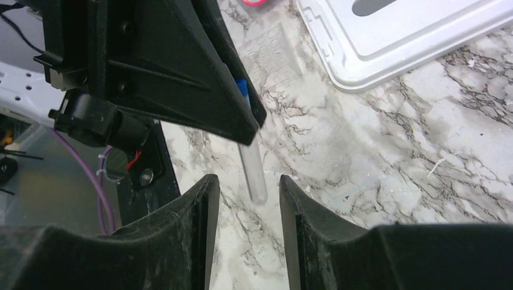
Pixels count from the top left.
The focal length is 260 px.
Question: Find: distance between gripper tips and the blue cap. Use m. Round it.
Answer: about 0.05m

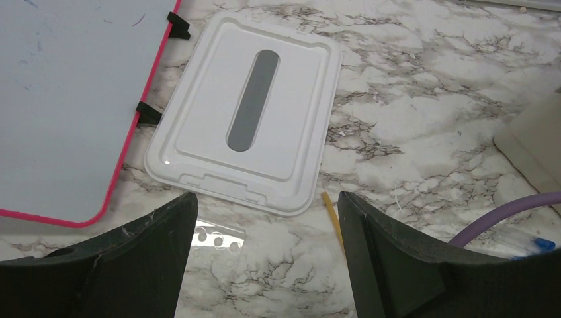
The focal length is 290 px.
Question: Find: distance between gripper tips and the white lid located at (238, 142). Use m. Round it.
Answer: about 0.23m

